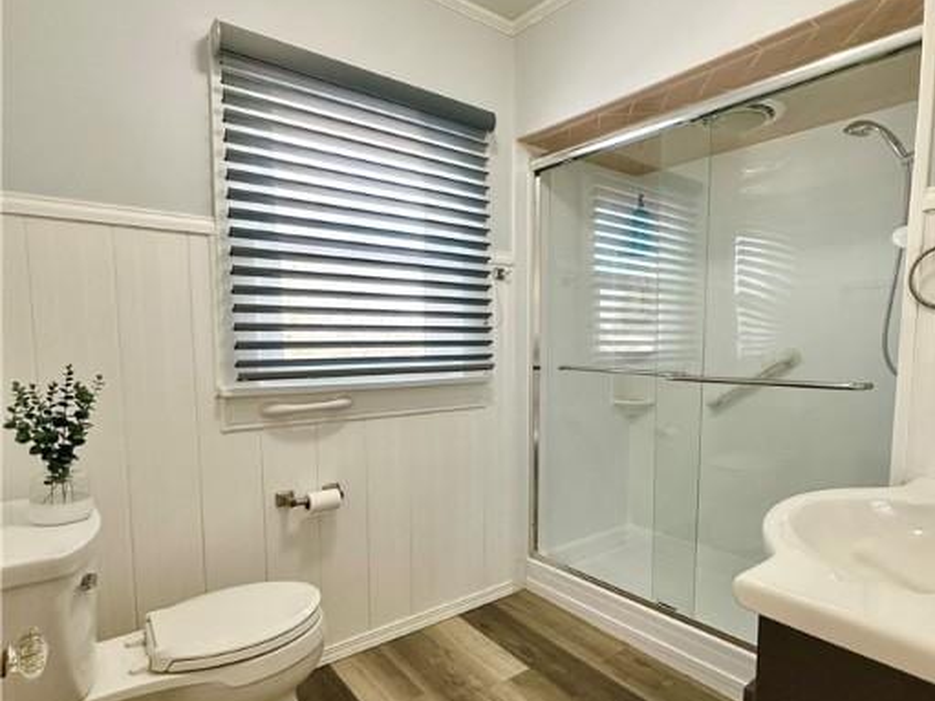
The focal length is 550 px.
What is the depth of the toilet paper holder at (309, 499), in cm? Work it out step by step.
Edge pixels: (275, 505), (344, 493)
Actual size ≈ 22.8 cm
Apparent size = sqrt((344 - 275)^2 + (505 - 493)^2) = 70 px
Depth = focal length * actual size / apparent size = 550 * 22.8 / 70 = 179.1 cm
